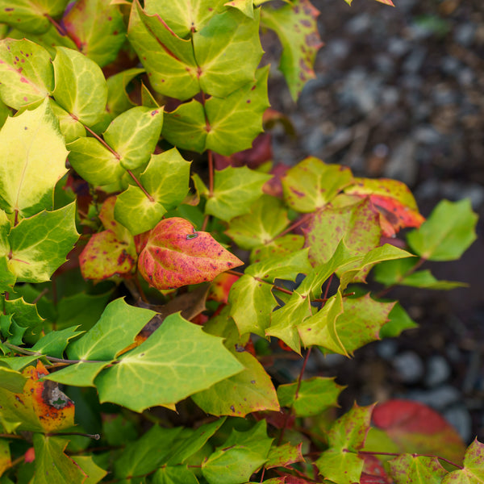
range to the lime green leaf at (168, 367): 12 inches
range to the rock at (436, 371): 24 inches
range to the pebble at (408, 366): 25 inches
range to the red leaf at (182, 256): 13 inches
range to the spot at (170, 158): 14 inches
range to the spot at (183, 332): 12 inches
